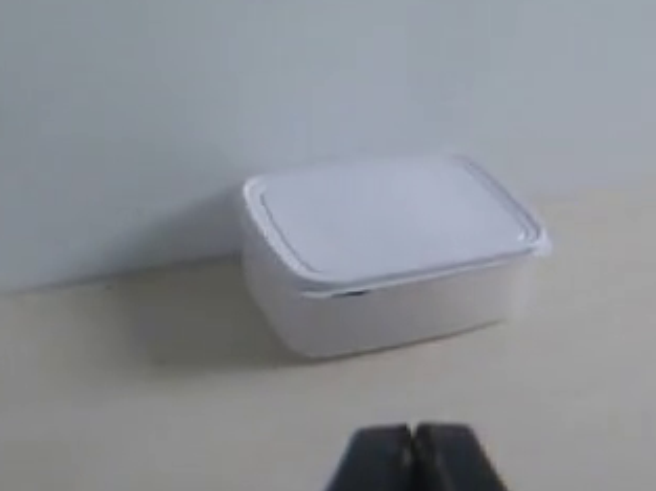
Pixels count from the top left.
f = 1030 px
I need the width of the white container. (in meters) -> 0.196 m, roughly.
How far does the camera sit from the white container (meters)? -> Estimated at 0.637 m.
